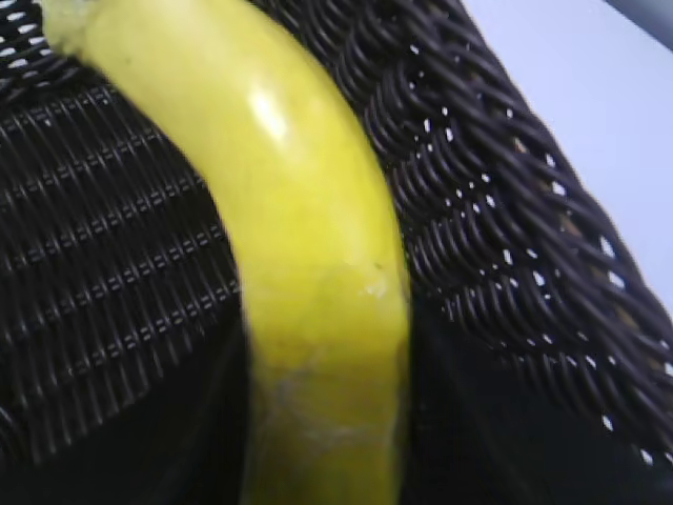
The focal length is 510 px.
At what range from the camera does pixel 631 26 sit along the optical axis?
23.6 cm

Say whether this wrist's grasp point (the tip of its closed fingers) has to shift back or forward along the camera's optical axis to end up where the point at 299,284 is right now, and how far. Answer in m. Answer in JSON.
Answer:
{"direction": "back", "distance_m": 0.033}

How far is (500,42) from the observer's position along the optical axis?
0.226m

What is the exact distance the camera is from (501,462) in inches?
2.44

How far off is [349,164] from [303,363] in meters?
0.035

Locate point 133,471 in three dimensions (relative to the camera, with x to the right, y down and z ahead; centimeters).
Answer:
(-2.4, 2.8, 6.1)

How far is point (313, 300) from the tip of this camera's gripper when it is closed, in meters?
0.037

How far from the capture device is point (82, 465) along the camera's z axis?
0.205 ft

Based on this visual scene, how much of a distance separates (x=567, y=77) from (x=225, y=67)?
0.610 feet

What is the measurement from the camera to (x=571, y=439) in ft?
0.221

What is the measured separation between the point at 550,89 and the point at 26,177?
0.699ft

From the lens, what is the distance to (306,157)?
0.284 ft

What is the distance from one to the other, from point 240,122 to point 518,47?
0.179 m

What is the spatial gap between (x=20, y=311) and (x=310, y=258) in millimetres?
148

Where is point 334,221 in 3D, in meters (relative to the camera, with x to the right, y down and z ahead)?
(-0.001, -0.002, 0.086)

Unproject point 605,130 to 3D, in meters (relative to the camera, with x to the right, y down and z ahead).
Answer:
(0.113, -0.044, 0.221)

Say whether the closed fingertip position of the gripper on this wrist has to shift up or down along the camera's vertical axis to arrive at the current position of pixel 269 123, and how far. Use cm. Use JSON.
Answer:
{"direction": "up", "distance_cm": 4.4}

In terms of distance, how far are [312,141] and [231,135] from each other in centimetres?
1.4

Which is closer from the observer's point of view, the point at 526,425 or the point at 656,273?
the point at 526,425

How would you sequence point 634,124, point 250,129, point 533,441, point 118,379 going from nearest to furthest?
point 533,441, point 250,129, point 118,379, point 634,124

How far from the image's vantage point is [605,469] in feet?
0.196

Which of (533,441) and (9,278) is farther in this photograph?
(9,278)

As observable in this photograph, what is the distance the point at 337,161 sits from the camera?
0.088 m

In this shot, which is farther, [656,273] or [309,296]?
[656,273]

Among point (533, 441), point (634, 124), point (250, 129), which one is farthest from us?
point (634, 124)

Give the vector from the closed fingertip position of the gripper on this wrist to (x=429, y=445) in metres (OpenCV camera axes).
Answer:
(0.018, 0.013, -0.026)

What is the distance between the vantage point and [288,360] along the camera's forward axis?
0.292 feet
